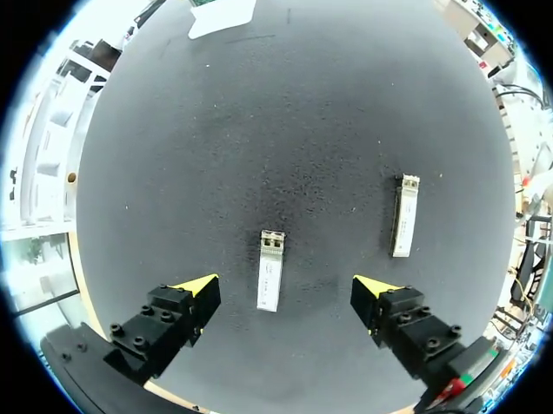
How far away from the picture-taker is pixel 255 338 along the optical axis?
0.397 ft

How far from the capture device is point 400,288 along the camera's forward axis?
69mm

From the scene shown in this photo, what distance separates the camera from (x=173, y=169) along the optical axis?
131 mm

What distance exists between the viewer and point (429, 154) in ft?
0.338

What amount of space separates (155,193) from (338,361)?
0.219 metres

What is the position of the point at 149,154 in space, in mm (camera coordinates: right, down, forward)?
(-118, -49, 136)

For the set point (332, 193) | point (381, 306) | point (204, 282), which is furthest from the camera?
point (332, 193)

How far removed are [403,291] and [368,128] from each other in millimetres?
108

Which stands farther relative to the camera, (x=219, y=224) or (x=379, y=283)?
(x=219, y=224)

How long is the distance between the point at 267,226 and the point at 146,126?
0.160 m

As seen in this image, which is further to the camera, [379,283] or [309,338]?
[309,338]

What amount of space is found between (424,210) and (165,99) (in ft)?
0.824

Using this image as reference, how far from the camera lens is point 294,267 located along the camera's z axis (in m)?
0.118

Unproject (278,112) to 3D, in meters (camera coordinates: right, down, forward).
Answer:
(0.001, -0.069, 0.120)

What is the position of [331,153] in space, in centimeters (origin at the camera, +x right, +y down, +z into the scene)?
(3.7, -3.6, 11.5)

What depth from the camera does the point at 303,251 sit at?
0.384 feet

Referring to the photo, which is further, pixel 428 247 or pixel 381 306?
pixel 428 247

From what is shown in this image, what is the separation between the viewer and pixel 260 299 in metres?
0.116

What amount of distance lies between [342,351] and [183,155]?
20.9 cm

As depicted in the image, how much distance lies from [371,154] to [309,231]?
0.069 m

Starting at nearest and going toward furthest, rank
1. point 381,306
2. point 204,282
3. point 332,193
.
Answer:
point 381,306, point 204,282, point 332,193

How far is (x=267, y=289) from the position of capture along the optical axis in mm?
114

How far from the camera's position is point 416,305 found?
0.054 metres
